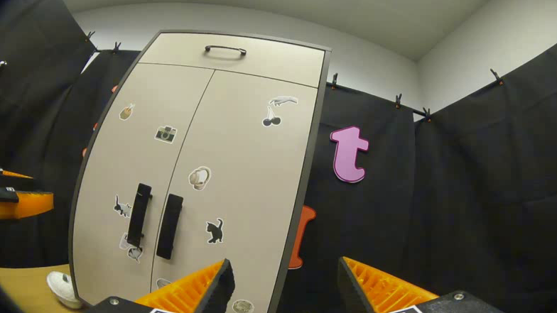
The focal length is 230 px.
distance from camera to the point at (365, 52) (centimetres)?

The point at (365, 52) sits about 199.6 centimetres away.

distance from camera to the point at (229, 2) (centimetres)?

The point at (229, 2) sits about 195.4 centimetres away.

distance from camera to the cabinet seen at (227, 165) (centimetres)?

The cabinet seen at (227, 165) sits about 44.9 centimetres away.

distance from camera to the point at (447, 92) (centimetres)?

The point at (447, 92) sits about 165.3 centimetres away.

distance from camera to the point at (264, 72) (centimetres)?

The point at (264, 72) sits about 52.6 centimetres away.

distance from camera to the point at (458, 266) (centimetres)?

The point at (458, 266) sits about 51.4 centimetres away.

